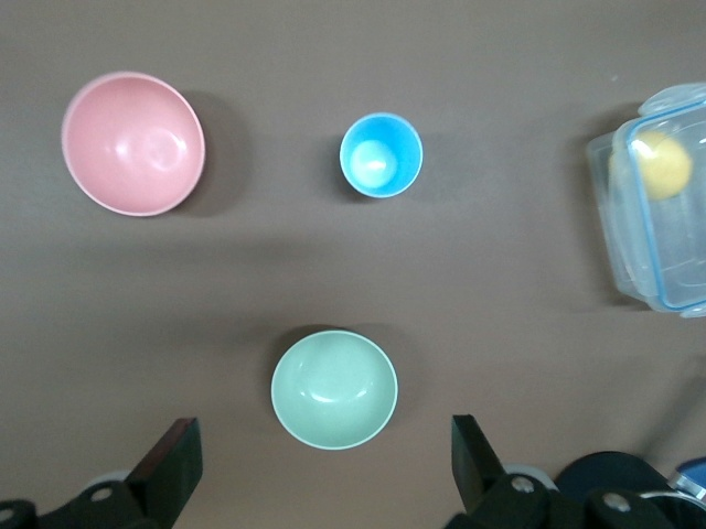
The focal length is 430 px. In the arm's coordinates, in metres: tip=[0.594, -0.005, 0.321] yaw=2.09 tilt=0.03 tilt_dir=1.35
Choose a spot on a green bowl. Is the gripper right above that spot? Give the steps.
Green bowl: at (334, 380)
Where the gripper would land: (338, 280)
Gap right in the image ≈ -0.006 m
Gap up in the image ≈ -0.119 m
Image right, in the arm's axes = (cos(yaw), sin(yaw)) = (cos(2.09), sin(2.09)) = (-0.496, 0.868)
Image up, in the arm's axes = (-sin(yaw), cos(yaw)) = (-0.868, -0.496)
Move = gap right × image right + gap up × image up = -0.006 × (-0.496, 0.868) + (-0.119) × (-0.868, -0.496) = (0.106, 0.054) m
New position = tip + move = (0.594, -0.005) + (0.106, 0.054) = (0.700, 0.049) m
Distance to move = √(0.106² + 0.054²) = 0.119 m
Lined up (within 0.02 m)? 0.119 ≥ 0.02, so no
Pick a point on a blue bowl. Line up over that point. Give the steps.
Blue bowl: at (381, 146)
Where the gripper would land: (338, 280)
Gap right in the image ≈ 0.049 m
Gap up in the image ≈ 0.147 m
Image right, in the arm's axes = (cos(yaw), sin(yaw)) = (cos(2.09), sin(2.09)) = (-0.496, 0.868)
Image up, in the arm's axes = (-sin(yaw), cos(yaw)) = (-0.868, -0.496)
Move = gap right × image right + gap up × image up = 0.049 × (-0.496, 0.868) + 0.147 × (-0.868, -0.496) = (-0.152, -0.030) m
New position = tip + move = (0.594, -0.005) + (-0.152, -0.030) = (0.442, -0.035) m
Distance to move = √((-0.152)² + (-0.030)²) = 0.155 m
Lined up before the move (within 0.02 m)? 0.155 ≥ 0.02, so no
